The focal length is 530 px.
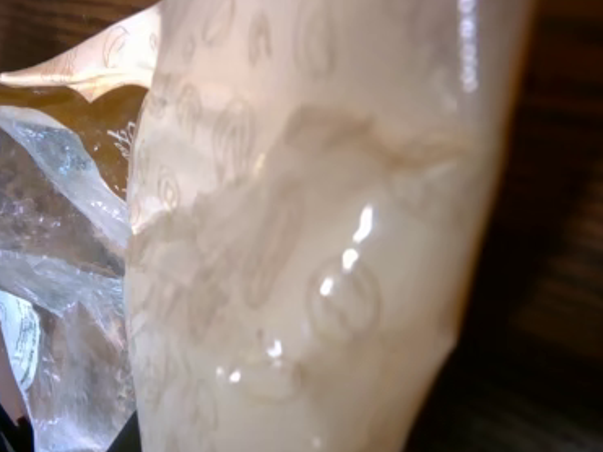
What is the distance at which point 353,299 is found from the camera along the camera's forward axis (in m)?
0.06

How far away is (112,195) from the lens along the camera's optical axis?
0.10 meters

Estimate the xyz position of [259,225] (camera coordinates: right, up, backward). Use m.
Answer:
(-0.005, 0.000, -0.065)

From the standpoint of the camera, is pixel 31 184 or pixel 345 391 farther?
pixel 31 184

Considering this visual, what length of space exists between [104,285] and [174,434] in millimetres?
59

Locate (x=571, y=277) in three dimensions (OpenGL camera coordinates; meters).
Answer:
(0.030, -0.006, -0.063)

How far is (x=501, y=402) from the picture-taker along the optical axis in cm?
7.6

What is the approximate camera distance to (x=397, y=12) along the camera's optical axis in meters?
0.06

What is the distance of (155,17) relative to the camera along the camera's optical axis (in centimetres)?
9.0

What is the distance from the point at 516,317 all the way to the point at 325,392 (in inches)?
1.04

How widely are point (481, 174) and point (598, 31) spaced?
0.02 m

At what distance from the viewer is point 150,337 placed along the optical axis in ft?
0.24

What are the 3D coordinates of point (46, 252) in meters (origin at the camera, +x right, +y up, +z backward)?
(-0.061, -0.006, -0.120)

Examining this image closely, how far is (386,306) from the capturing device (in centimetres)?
6.3

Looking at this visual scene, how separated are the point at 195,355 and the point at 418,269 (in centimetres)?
3.0

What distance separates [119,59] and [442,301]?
7.5 cm

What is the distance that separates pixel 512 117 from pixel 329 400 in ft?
0.13

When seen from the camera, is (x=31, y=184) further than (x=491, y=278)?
Yes

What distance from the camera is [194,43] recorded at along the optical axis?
0.08 meters

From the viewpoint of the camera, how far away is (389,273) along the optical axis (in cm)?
6.3
